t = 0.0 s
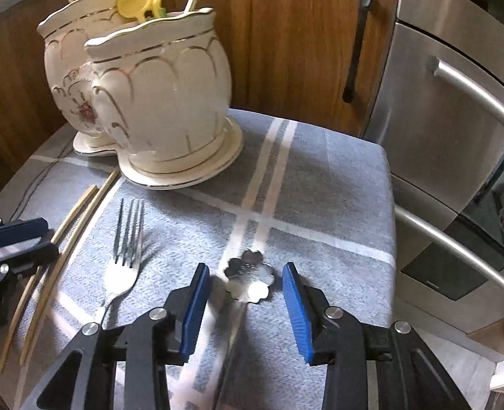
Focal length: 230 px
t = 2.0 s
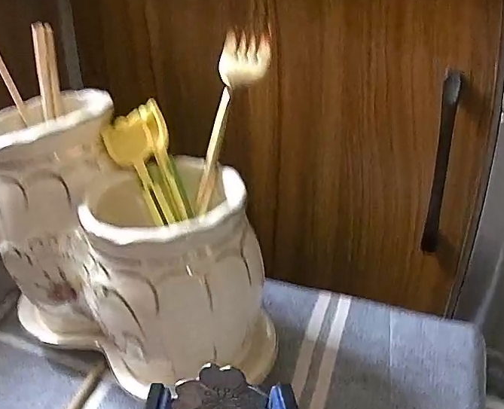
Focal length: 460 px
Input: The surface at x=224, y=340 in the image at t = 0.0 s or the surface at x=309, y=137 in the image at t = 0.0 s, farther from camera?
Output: The surface at x=309, y=137 in the image at t = 0.0 s is the farther one.
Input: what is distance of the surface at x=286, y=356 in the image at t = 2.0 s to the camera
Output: I'd estimate 10.8 in.
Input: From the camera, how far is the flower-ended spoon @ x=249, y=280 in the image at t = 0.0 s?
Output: Looks like 4.8 in.
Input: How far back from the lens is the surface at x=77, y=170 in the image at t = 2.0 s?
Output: Depth: 8.9 in.
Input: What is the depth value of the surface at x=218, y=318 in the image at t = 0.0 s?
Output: Around 4.4 in.
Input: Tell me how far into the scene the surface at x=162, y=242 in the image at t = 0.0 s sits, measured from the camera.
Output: The depth is 5.5 in.
